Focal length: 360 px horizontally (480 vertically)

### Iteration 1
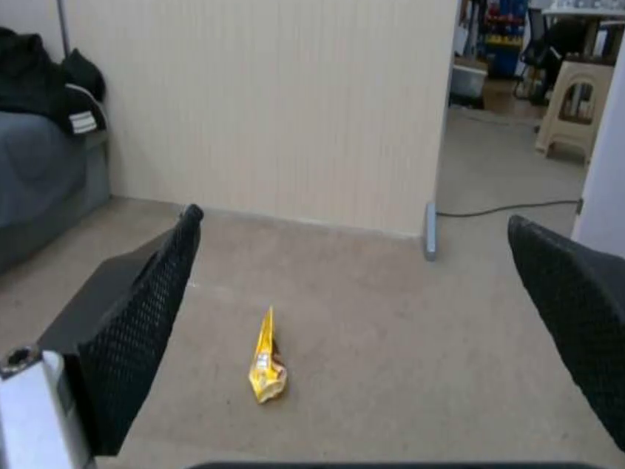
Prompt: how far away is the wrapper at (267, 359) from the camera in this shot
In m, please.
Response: About 0.733 meters.


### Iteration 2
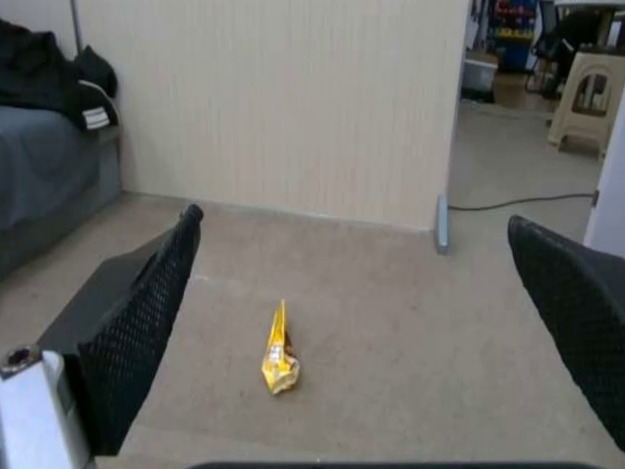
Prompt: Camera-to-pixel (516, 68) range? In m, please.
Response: Looks like 5.864 meters.

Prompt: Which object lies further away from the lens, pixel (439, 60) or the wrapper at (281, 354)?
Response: Pixel (439, 60) is further.

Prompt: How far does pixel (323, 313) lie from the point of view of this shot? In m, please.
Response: The camera is 0.876 meters from pixel (323, 313).

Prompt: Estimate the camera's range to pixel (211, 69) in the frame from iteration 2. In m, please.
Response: Estimated at 1.211 meters.

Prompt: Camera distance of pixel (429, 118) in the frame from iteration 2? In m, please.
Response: It's 1.135 meters away.

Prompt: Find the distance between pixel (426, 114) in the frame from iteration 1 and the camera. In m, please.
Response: I'd say 1.134 meters.

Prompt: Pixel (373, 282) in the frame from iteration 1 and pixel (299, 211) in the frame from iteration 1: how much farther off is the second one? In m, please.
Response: Around 0.275 meters, I think.

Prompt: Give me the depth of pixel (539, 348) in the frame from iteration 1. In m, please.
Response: I'd say 0.825 meters.

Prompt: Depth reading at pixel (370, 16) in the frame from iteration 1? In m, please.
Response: Looks like 1.083 meters.

